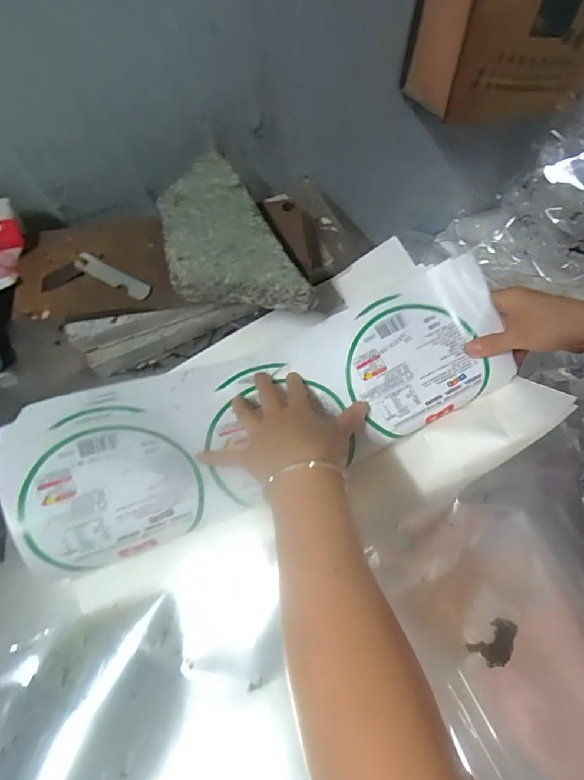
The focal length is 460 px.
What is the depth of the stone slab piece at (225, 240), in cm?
47.0
